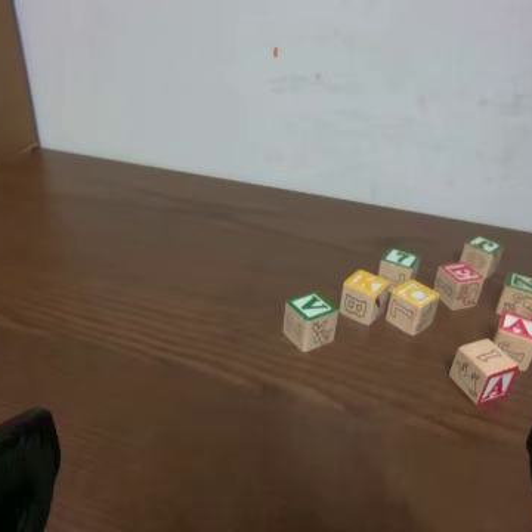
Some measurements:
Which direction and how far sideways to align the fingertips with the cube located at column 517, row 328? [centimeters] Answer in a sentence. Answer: To be in line with the cube located at column 517, row 328, the fingertips should slide 17.1 centimeters right.
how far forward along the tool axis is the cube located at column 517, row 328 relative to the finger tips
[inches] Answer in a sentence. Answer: Depth-wise, along the approach, the cube located at column 517, row 328 lies in front of the fingers by 9.1 inches.
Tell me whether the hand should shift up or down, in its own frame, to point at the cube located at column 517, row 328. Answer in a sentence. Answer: In gripper coordinates, the vertical direction toward the cube located at column 517, row 328 is down.
